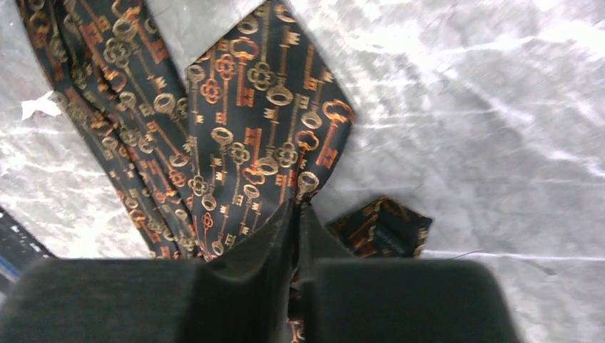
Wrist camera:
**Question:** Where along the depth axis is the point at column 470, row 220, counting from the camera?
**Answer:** 15.5 cm.

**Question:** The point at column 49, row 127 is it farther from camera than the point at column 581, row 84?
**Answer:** Yes.

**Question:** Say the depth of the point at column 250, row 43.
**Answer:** 13.2 cm.

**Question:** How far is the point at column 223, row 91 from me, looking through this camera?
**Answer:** 14.4 cm.

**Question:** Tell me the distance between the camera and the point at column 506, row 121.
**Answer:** 12.7 cm.

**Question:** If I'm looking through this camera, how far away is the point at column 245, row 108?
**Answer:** 14.5 cm.

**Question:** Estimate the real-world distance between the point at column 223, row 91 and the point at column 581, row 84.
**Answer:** 14.5 cm.

